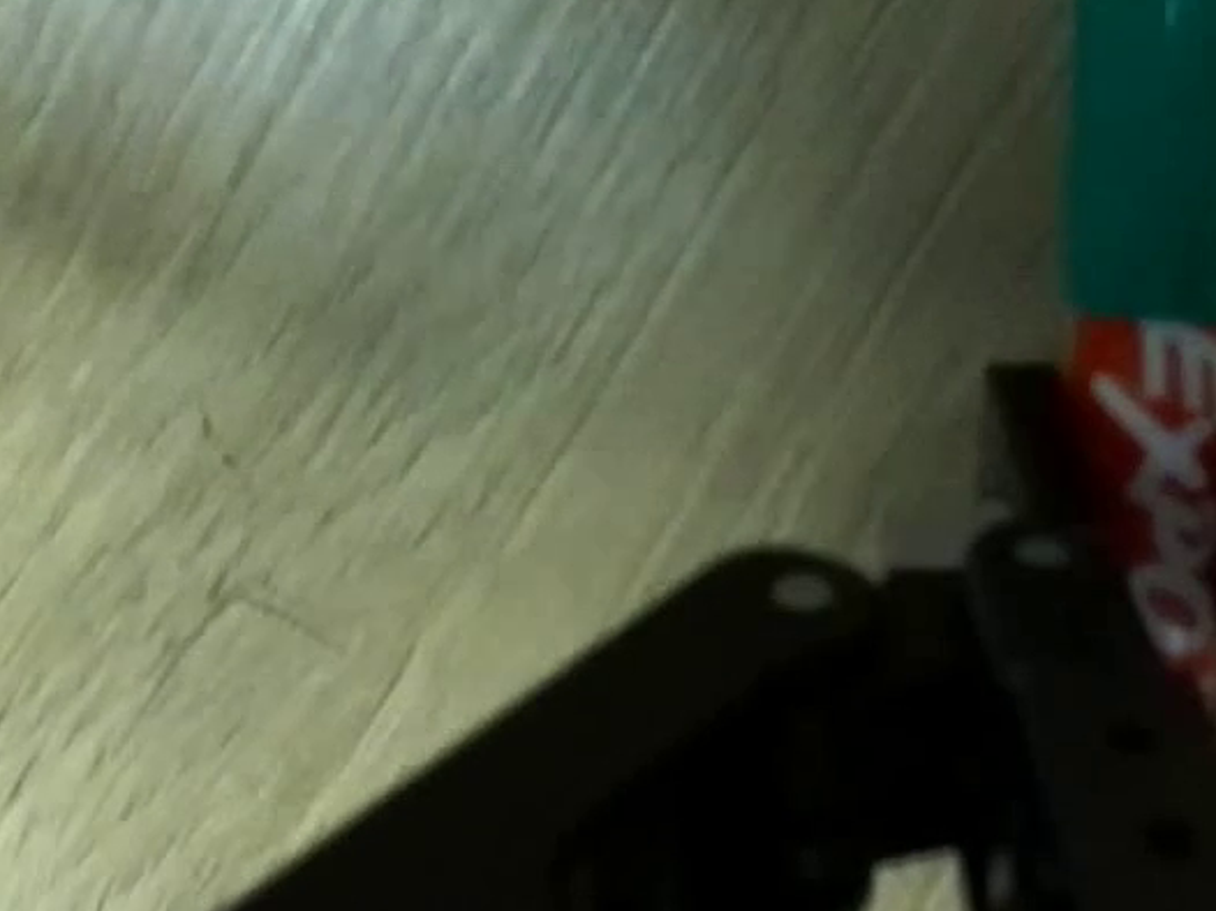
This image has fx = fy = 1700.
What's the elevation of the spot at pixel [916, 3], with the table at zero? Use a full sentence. Relative to the table, the height of the spot at pixel [916, 3] is 0.0 centimetres.
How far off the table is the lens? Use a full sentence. The camera is 18.7 centimetres above the table.
